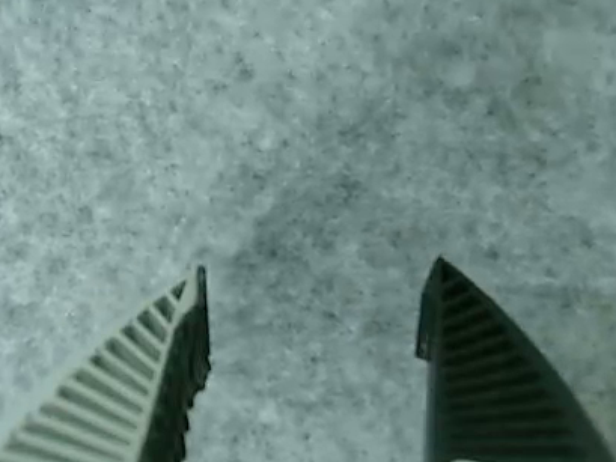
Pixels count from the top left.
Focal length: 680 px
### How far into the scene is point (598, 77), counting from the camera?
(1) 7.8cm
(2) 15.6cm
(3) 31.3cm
2

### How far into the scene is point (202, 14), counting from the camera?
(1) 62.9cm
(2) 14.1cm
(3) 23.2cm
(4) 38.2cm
2

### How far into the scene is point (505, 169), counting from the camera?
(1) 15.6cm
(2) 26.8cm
1

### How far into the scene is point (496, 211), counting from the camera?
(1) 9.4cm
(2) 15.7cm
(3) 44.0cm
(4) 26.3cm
2

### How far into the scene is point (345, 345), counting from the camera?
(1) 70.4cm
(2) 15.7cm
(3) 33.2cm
2

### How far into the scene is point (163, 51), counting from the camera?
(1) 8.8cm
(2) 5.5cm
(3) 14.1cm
3

